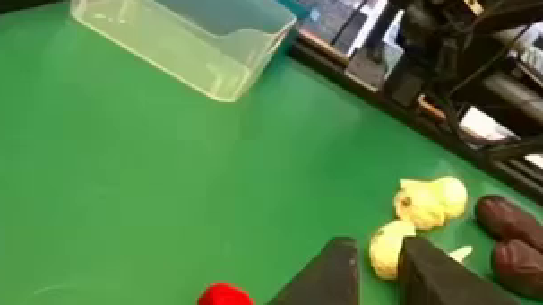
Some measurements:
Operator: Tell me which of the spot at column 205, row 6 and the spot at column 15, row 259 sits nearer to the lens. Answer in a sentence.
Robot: The spot at column 15, row 259 sits closer.
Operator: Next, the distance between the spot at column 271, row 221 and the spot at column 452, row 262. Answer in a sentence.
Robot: The distance is about 13.5 inches.
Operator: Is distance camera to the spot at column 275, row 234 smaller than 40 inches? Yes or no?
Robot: yes
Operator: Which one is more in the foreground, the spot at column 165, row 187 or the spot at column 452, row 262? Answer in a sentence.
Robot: The spot at column 452, row 262 is in front.
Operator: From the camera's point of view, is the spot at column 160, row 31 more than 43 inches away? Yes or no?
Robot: no
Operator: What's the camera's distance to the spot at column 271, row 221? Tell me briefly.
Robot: Roughly 16.8 inches from the viewpoint.
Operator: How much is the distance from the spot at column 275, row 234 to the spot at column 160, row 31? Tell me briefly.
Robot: Approximately 9.3 inches.
